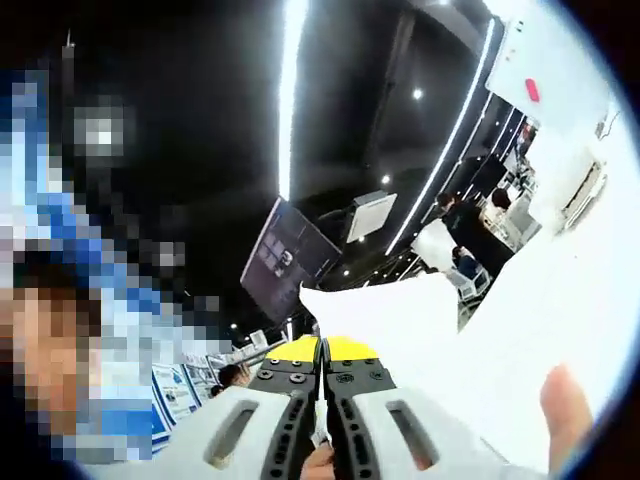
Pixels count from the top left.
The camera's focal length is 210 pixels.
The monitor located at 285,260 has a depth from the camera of 902 millimeters.
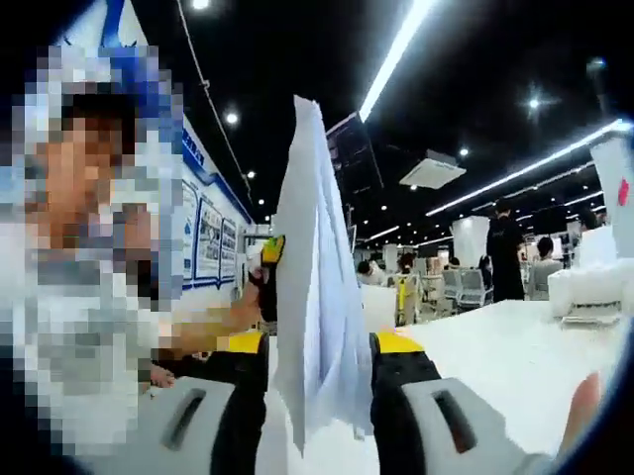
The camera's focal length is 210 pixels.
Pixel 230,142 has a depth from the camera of 2913 millimeters.
